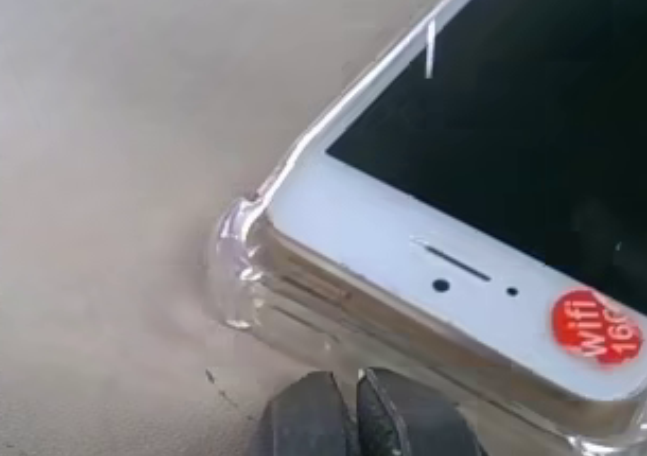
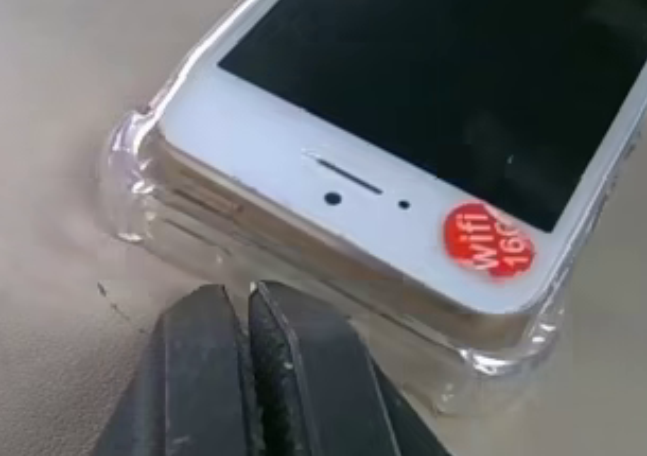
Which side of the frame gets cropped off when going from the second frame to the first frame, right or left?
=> Right
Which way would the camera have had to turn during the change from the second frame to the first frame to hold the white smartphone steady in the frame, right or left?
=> Right
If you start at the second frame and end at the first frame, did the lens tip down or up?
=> Up
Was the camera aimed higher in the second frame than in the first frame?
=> No
